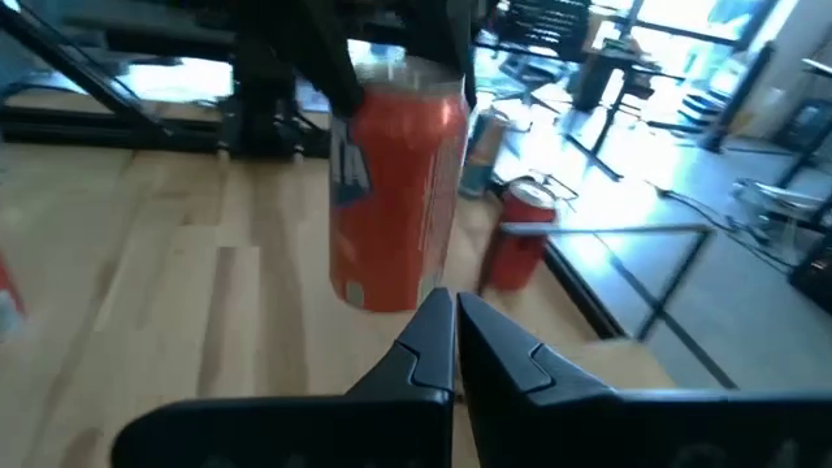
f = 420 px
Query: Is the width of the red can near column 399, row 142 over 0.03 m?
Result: Yes.
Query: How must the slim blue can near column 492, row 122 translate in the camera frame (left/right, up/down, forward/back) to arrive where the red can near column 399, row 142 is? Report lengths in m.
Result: 0.107 left; 0.122 down; 0.428 back
